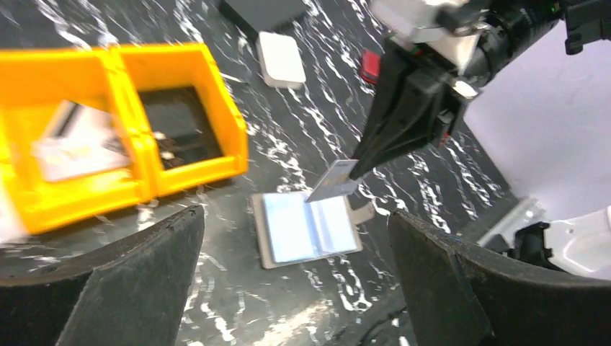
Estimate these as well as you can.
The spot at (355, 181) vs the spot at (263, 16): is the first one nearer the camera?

yes

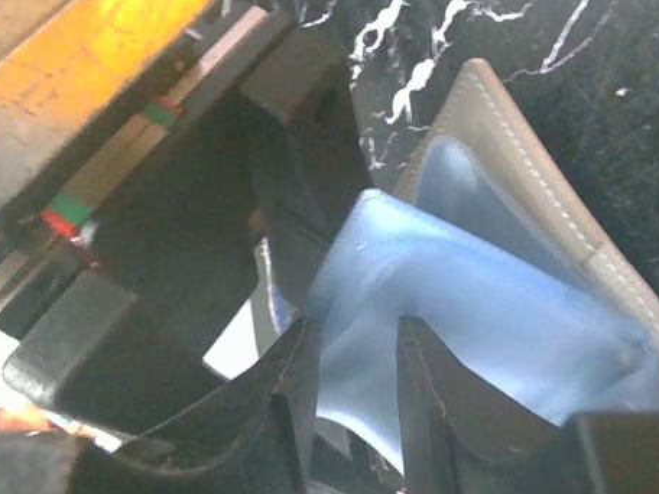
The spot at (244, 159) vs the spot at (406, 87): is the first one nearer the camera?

yes

